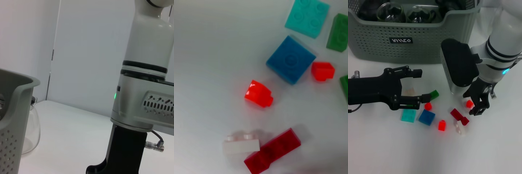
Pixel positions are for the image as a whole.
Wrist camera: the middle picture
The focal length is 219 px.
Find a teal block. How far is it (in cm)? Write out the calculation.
Location: (307, 17)
Opposite edges: (291, 9), (324, 22)
Size in the image = sqrt((324 - 291)^2 + (22 - 9)^2) = 35 px
True size: about 3.2 cm
Distance = focal length * true size / size in the image = 219 * 3.2 / 35 = 20.0 cm
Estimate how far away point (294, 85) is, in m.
0.202
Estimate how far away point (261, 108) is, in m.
0.199
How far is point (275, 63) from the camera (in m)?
0.194
